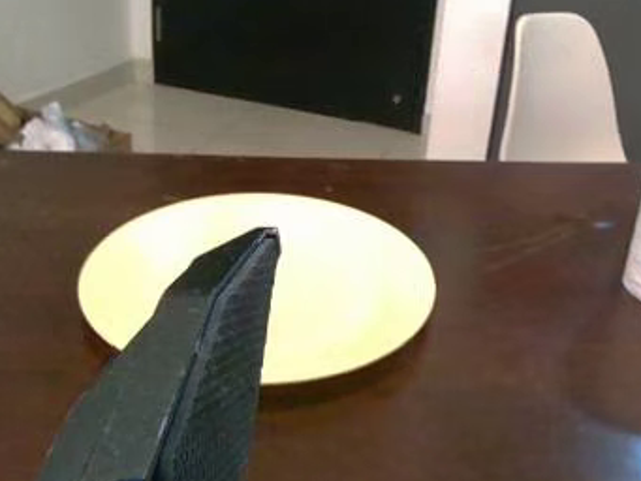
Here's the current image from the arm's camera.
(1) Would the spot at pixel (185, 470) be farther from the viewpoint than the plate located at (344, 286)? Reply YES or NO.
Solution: NO
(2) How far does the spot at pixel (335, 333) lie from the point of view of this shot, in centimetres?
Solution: 45.4 cm or so.
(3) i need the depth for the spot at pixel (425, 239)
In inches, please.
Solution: Looks like 22.5 in.
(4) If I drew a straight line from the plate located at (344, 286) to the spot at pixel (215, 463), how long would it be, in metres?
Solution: My estimate is 0.421 m.
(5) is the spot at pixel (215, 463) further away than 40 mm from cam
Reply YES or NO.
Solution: YES
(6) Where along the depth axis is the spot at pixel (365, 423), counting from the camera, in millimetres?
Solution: Estimated at 395 mm.
